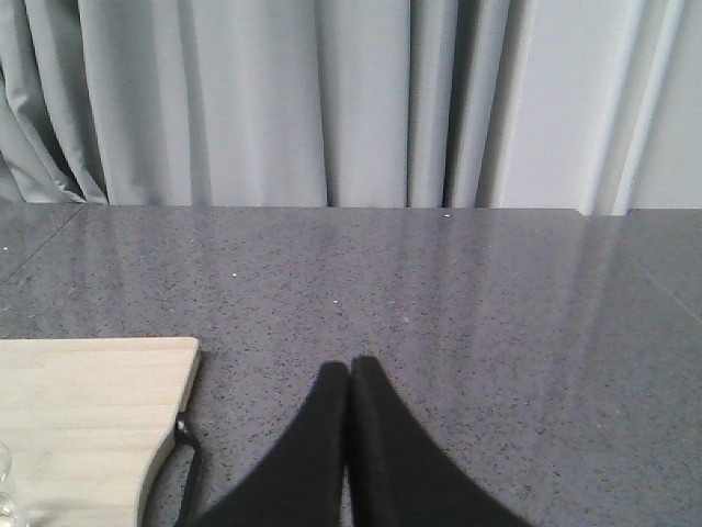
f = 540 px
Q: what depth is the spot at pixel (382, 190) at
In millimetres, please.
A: About 742 millimeters from the camera.
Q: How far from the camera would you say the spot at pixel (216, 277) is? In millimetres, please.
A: Around 564 millimeters.
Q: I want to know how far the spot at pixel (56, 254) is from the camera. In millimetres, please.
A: About 595 millimeters from the camera.
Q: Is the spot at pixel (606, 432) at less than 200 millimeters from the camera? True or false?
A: False.
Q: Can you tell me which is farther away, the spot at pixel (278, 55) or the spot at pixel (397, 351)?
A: The spot at pixel (278, 55) is the farther one.
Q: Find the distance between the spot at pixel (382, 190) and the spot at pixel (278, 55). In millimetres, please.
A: roughly 220 millimeters
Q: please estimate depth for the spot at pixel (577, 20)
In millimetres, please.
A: It's roughly 656 millimeters from the lens.
